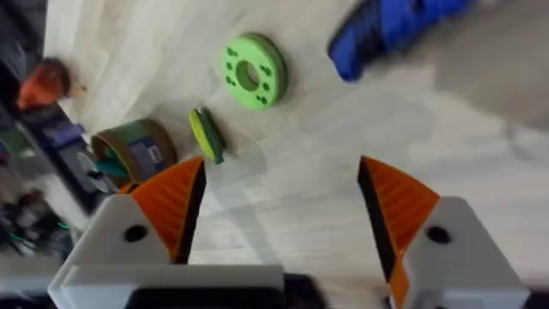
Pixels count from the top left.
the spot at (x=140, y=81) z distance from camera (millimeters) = 576
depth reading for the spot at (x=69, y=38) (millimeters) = 672
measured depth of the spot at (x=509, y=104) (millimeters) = 246
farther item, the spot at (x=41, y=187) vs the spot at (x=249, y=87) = spot at (x=41, y=187)
